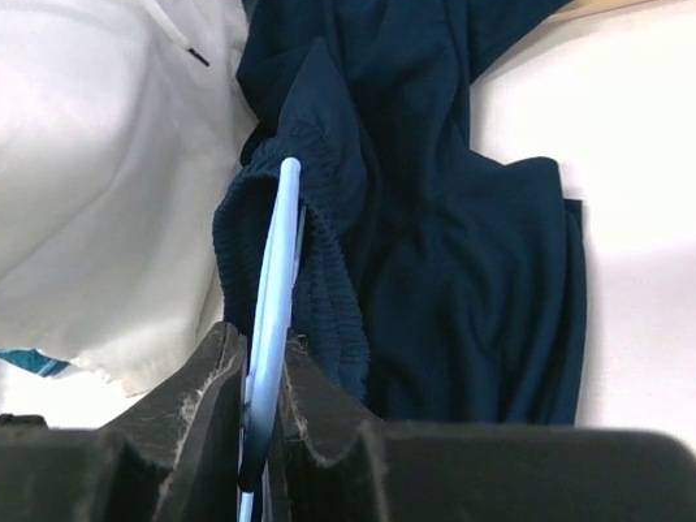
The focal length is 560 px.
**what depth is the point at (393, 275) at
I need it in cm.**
34.3 cm

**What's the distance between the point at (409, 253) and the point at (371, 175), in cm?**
5.5 cm

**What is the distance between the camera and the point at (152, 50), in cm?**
31.2 cm

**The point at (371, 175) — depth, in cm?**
35.5 cm

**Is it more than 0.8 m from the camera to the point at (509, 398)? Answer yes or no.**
No

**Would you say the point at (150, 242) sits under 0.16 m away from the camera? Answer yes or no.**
No

